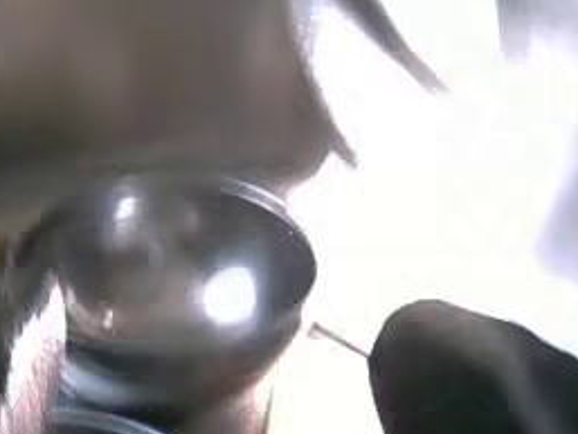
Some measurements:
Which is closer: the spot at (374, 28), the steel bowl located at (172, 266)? The steel bowl located at (172, 266)
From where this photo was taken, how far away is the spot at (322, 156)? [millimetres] 607 mm
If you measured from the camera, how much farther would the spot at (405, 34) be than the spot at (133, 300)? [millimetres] 96 mm
